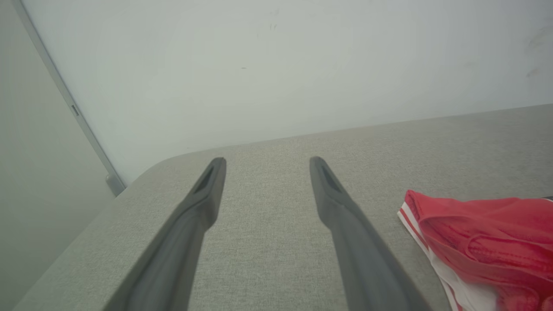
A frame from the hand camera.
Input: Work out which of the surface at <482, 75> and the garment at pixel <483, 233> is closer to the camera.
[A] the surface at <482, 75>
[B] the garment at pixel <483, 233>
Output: B
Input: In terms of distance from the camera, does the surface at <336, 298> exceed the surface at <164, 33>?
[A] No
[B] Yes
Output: A
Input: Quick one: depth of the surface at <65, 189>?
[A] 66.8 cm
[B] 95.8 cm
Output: A
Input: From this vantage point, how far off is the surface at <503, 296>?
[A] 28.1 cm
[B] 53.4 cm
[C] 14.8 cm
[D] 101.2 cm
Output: C
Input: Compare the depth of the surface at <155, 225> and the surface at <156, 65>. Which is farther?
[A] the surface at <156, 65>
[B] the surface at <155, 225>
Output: A
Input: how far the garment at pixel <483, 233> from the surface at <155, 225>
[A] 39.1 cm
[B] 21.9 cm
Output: A
